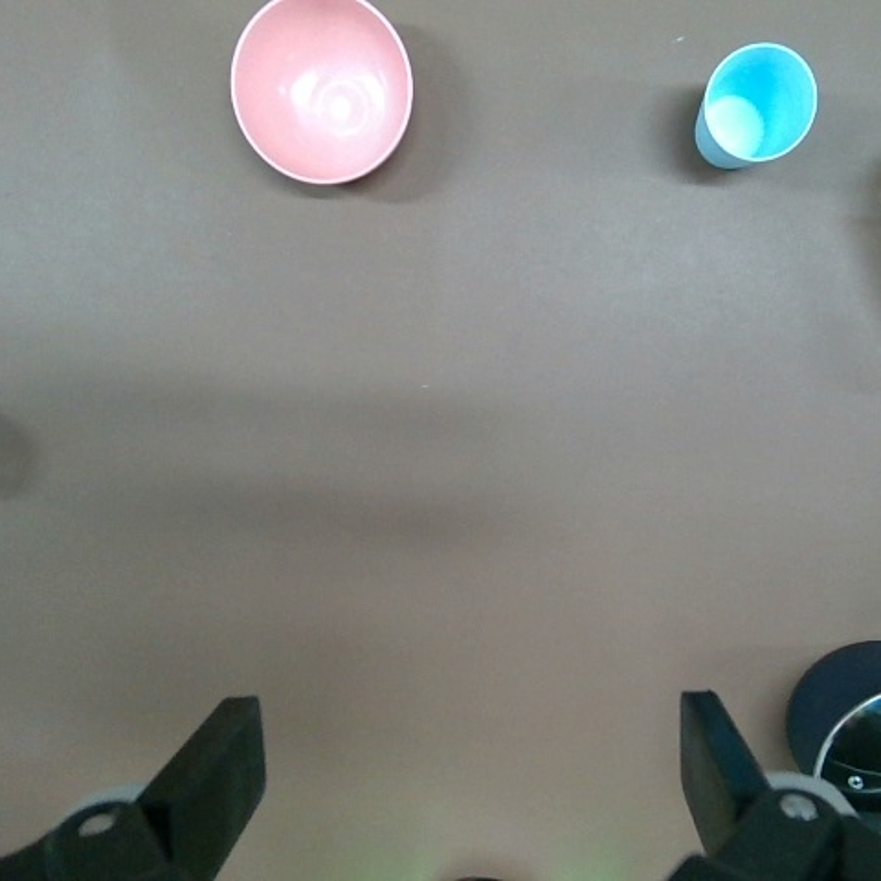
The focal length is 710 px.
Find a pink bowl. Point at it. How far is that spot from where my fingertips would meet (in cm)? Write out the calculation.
Where the fingertips would meet: at (475, 702), depth ≈ 16.4 cm
Pink bowl: at (320, 65), depth ≈ 55.1 cm
Forward = object depth − fingertip depth = 55.1 − 16.4 = 38.7 cm
Right of the fingertips ≈ -14.7 cm
Down from the fingertips ≈ -35.5 cm
Straight-line distance = √(forward² + right² + down²) = √(38.7² + (-14.7)² + (-35.5)²) = 54.5 cm
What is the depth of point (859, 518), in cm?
61.9
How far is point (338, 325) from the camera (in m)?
0.599
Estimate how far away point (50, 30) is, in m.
0.561
